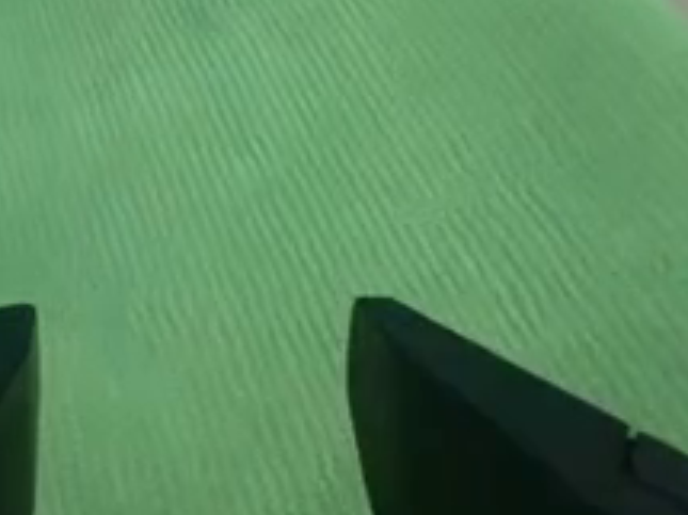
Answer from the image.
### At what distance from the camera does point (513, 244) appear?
about 14.9 centimeters

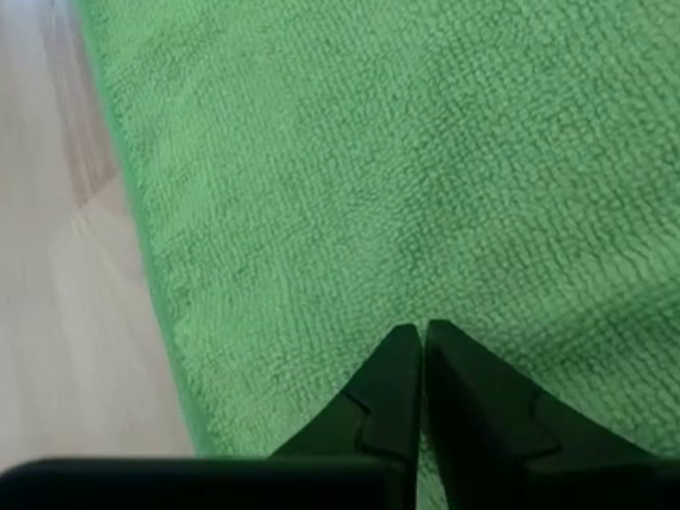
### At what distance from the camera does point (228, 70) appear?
about 14.7 centimeters

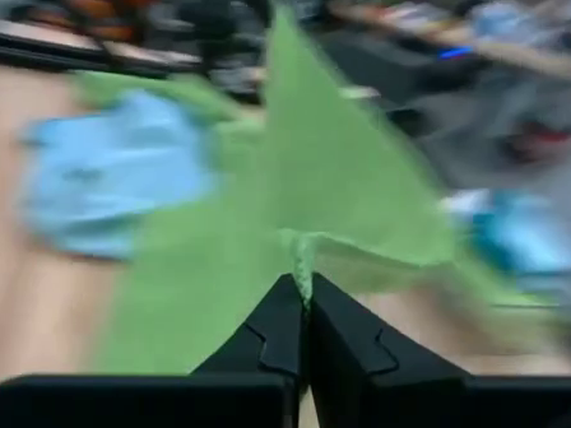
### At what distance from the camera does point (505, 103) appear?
about 330.5 centimeters

